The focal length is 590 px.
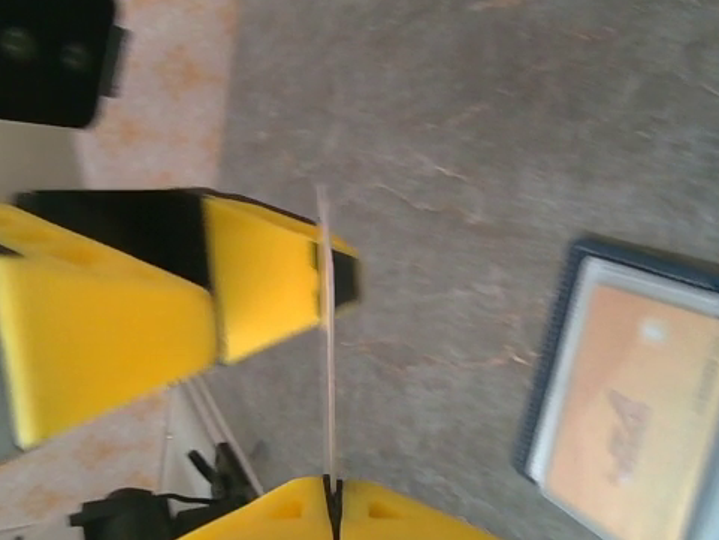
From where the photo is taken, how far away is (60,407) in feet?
0.33

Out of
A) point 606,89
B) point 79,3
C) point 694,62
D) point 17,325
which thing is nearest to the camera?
point 17,325

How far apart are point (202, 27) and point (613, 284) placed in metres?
0.55

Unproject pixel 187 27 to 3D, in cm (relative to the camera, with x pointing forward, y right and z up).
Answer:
(61.2, -18.0, 25.3)

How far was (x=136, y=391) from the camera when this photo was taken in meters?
0.11

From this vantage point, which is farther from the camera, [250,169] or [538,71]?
[250,169]

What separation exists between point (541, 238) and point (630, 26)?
8.5 centimetres

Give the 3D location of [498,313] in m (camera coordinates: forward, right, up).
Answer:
(0.271, 0.064, -0.020)

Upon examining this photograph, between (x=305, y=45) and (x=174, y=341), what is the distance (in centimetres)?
38.5

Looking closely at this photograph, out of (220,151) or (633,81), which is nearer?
(633,81)

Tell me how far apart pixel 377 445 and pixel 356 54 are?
249 millimetres

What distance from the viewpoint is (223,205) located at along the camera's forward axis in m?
0.19

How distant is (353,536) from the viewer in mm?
70

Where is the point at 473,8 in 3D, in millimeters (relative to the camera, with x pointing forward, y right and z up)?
(290, 55, 127)

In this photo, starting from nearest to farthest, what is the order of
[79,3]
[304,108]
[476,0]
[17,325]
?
[17,325] < [79,3] < [476,0] < [304,108]

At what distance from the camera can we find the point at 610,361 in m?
0.21

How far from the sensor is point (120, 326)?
105 mm

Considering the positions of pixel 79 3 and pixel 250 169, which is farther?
pixel 250 169

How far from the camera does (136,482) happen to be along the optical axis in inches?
30.52

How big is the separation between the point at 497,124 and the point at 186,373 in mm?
210

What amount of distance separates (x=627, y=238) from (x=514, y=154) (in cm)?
6.9

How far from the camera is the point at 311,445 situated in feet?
1.40

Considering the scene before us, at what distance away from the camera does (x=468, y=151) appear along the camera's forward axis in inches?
11.44
